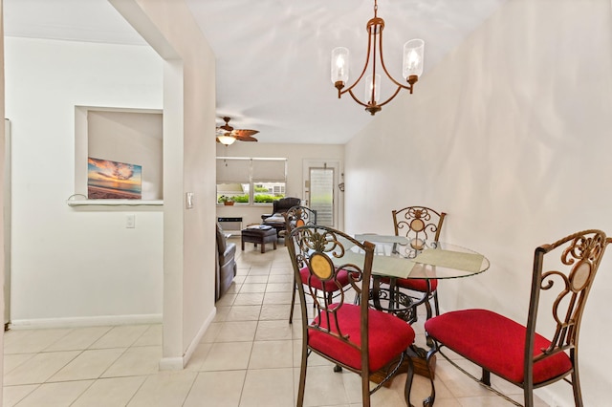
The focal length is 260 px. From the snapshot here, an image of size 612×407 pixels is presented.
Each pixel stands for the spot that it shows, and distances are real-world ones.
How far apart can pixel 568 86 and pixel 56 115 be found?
352 cm

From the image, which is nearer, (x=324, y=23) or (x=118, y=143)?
(x=324, y=23)

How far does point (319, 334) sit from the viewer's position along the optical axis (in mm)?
1326

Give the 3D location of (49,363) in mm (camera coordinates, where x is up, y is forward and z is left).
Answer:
(-1109, 1769, 1778)

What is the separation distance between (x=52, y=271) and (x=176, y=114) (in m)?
1.80

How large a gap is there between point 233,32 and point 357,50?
1040 millimetres

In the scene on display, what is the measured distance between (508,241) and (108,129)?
3.31 m

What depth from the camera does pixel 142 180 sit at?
7.88 ft

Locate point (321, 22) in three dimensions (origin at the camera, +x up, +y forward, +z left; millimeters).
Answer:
(1331, 1876, -116)

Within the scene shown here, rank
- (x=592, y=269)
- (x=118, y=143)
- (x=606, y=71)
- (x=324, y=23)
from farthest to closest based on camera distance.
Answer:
(x=118, y=143) > (x=324, y=23) > (x=606, y=71) > (x=592, y=269)

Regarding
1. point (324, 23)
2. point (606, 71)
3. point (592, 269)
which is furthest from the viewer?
point (324, 23)

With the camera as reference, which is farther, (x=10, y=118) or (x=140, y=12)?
(x=10, y=118)

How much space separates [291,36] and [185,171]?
4.47ft

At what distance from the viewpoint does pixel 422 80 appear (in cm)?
267

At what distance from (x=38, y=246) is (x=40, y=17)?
68.4 inches

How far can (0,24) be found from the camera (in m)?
0.75

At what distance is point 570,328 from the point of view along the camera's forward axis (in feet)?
3.64

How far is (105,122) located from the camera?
2287 millimetres

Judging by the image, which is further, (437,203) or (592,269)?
(437,203)

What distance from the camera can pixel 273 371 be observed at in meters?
1.73

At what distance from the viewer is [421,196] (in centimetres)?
276

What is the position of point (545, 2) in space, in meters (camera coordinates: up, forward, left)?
(1.16, 1.47, -1.38)

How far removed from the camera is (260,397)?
59.3 inches
